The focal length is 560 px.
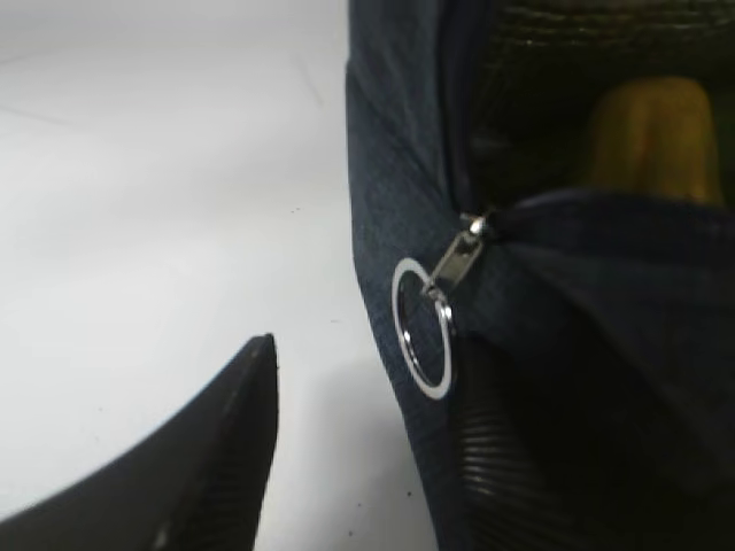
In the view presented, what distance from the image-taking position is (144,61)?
253 mm

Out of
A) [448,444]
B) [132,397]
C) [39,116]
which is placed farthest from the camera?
[39,116]

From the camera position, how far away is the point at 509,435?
85 millimetres

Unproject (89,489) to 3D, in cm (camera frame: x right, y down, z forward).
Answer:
(-3.3, 2.8, 6.7)

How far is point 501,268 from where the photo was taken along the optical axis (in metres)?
0.090

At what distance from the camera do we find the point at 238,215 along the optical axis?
20.9cm

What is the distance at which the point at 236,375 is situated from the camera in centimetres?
9.7

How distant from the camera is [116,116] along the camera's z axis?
234 mm

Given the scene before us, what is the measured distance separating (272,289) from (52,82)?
0.471 ft

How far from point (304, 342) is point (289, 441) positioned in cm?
3.1

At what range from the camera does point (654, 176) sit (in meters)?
0.122

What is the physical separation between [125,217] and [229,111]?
6.3 cm

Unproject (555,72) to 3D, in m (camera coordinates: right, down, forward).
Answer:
(0.041, -0.040, 0.126)

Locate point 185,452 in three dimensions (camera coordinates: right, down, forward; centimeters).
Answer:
(-2.5, 2.6, 7.6)

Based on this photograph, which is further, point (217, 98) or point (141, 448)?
point (217, 98)

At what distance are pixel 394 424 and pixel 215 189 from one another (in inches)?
4.35

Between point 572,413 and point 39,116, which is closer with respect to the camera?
point 572,413

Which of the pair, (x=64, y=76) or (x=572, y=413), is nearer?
(x=572, y=413)

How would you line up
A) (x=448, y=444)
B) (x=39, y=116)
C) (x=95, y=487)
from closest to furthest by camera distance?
(x=95, y=487)
(x=448, y=444)
(x=39, y=116)

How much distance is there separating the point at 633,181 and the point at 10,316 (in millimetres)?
189

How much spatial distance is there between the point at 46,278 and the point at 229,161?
0.077 metres

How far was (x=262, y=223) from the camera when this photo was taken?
20.7cm

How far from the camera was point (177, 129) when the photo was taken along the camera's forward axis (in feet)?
0.759
